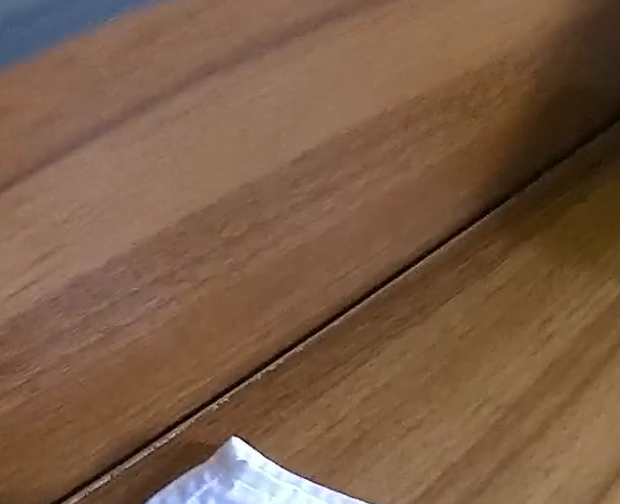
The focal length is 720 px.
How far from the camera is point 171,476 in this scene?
0.191 m

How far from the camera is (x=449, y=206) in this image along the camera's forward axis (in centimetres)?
23.8

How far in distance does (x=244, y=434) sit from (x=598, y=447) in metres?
0.109

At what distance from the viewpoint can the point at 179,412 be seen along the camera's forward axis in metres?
0.201

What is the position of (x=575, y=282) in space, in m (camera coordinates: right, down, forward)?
(0.094, 0.009, 0.243)

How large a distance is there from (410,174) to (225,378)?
0.262ft

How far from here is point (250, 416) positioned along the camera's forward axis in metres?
0.206

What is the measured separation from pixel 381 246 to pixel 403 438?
0.059 meters

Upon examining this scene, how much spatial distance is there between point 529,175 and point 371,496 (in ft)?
0.461

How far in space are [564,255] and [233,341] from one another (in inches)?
4.98

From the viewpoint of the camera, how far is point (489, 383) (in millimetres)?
217

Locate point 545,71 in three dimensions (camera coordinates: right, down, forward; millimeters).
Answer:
(77, -60, 223)

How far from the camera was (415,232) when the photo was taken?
0.759 ft

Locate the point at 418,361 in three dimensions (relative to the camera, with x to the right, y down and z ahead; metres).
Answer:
(0.034, 0.033, 0.221)

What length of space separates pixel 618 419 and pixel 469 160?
0.311ft

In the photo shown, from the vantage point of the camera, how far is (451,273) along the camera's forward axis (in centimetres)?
24.3

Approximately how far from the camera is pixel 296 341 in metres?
0.222

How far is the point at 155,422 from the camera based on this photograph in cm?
19.6
